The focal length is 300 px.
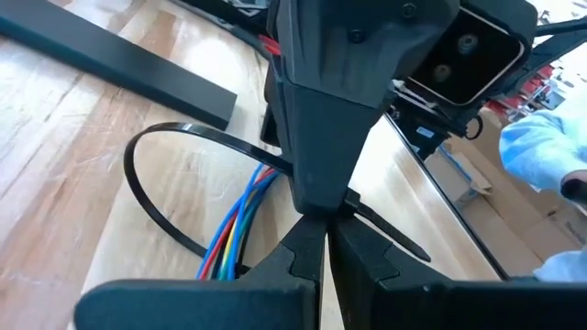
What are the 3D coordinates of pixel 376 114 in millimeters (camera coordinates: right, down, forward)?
(26, -17, 97)

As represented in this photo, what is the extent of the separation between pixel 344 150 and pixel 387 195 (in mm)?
212

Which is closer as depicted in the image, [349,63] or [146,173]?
[349,63]

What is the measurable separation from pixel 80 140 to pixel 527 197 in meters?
2.423

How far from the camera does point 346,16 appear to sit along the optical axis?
0.317 feet

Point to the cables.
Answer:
(240,215)

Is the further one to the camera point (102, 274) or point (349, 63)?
point (102, 274)

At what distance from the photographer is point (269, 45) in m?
0.414

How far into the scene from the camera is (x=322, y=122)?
0.304 feet

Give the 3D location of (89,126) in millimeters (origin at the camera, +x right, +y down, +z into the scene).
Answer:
(-119, -23, 170)

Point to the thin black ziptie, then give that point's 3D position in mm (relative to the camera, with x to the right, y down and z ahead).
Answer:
[145, 198], at (-78, 16, 154)

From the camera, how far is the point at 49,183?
13.5 cm

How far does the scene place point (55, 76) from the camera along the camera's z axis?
0.186 meters

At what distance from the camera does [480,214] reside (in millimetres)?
2063

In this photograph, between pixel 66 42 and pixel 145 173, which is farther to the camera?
pixel 66 42

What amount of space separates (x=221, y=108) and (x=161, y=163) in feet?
0.250

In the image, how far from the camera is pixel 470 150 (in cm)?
229.2

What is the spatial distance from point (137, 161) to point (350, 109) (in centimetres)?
13.3

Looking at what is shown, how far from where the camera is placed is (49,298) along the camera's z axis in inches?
4.17
